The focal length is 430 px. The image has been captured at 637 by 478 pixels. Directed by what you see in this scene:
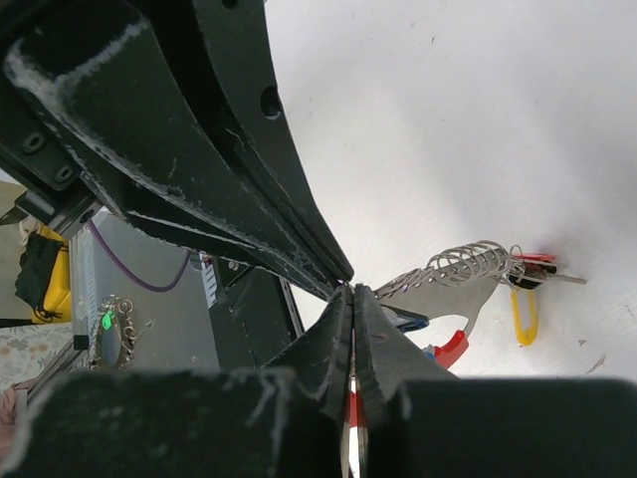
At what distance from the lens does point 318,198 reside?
0.485m

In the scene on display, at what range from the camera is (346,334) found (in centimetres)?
10.0

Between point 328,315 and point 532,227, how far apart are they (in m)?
0.261

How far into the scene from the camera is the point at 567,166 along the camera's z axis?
304mm

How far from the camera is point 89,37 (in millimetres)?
76

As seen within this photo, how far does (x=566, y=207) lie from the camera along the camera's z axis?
300 mm

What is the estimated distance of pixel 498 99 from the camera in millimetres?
354

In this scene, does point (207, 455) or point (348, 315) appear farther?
point (348, 315)

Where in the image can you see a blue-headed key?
[412,321]

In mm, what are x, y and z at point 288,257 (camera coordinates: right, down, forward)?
(-10, 6, 142)

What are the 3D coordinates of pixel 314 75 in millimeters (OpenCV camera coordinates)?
(-4, -201, 530)

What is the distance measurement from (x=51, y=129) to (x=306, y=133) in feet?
1.435

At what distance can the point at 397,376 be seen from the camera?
0.237 ft

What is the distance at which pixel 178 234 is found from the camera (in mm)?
162

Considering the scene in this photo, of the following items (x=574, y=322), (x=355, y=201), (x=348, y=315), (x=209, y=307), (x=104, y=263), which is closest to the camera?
(x=348, y=315)

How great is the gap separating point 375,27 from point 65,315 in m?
2.528

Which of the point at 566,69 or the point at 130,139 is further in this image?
the point at 566,69

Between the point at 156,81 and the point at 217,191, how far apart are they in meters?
0.035
